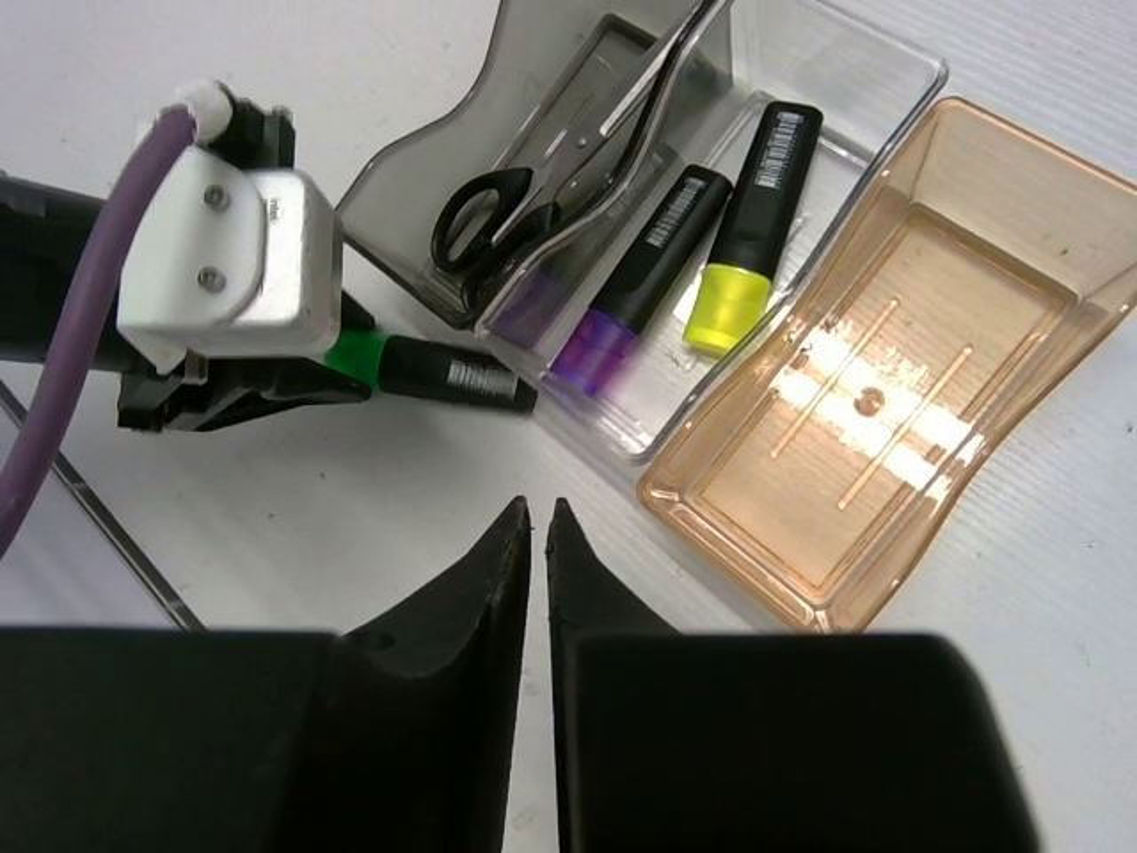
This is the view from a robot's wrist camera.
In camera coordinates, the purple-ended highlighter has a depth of 11.0 inches.
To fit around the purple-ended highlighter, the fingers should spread 0.9 inches.
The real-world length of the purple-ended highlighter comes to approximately 4.0 inches.
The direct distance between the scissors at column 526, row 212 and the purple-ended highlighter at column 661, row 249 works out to 2.5 inches.
